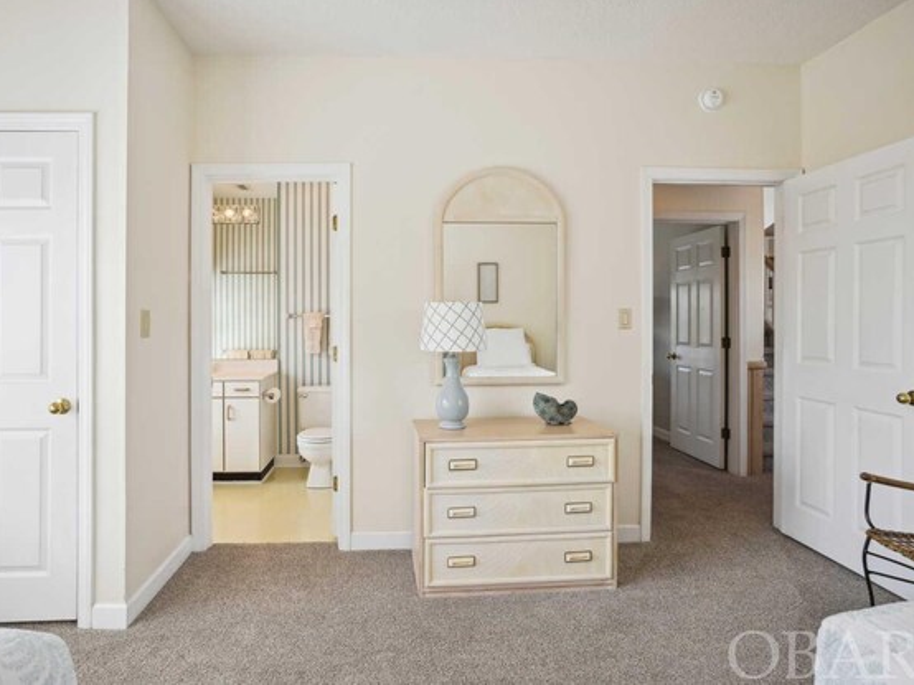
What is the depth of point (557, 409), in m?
2.67
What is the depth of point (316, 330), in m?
4.68
